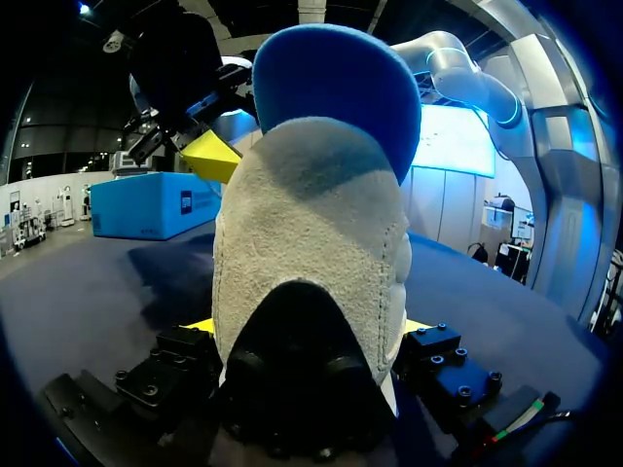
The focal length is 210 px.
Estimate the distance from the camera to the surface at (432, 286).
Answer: Its depth is about 8.7 inches.
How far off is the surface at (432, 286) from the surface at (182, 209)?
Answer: About 20.1 inches.
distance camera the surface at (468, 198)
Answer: I'd say 76.2 inches.
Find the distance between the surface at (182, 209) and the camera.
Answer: It's 16.3 inches away.
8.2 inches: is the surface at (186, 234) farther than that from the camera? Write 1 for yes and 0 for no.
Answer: 1
